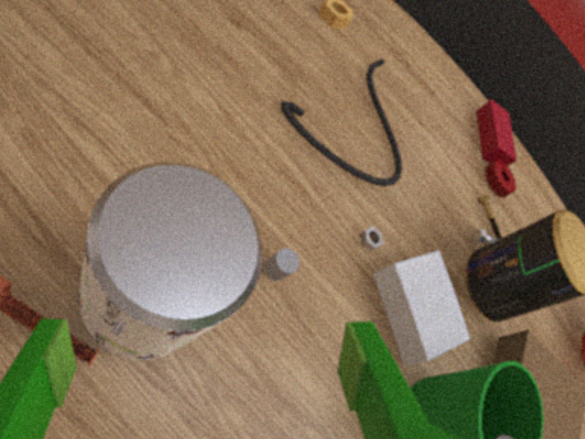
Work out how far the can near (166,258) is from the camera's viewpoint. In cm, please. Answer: ~17.0 centimetres
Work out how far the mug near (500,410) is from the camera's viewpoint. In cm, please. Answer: ~31.5 centimetres
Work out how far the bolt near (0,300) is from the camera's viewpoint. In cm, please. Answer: ~21.0 centimetres
